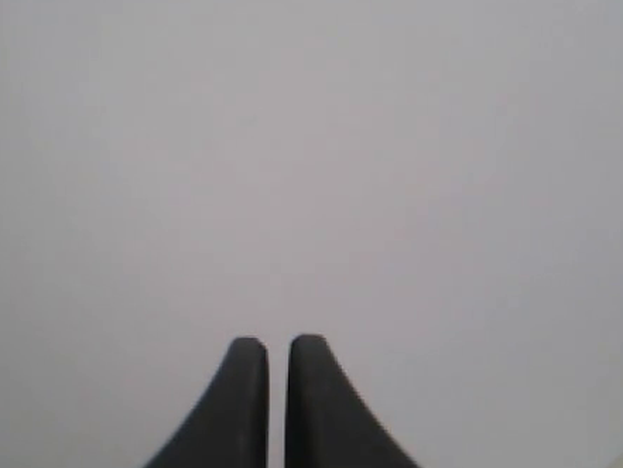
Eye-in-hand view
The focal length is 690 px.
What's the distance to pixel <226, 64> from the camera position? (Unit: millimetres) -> Roughly 540 mm
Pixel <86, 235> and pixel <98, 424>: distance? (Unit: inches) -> Roughly 6.4 in
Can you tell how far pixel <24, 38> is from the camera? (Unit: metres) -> Roughly 0.494 m
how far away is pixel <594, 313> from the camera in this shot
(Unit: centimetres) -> Roughly 69.8 cm
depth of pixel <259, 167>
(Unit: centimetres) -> Roughly 56.7 cm
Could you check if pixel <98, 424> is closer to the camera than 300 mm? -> No
